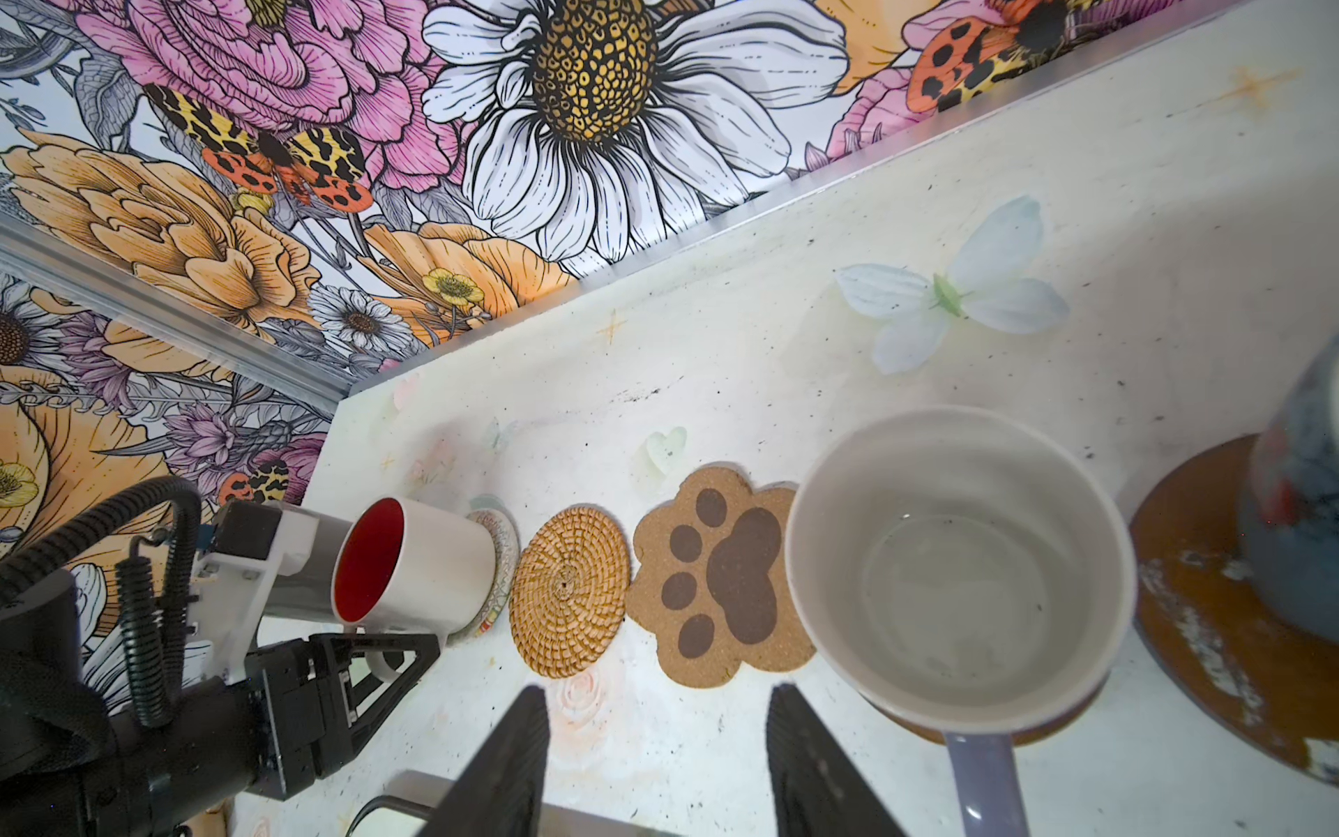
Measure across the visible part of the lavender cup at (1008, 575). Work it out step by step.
Actual size ≈ 8.0 cm
Endpoints: (863, 694), (1107, 496)
Size in pixels = √((1107 − 863)² + (694 − 496)²) = 314 px
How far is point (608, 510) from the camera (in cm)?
34.1
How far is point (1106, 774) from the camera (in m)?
0.168
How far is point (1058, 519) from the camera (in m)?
0.153
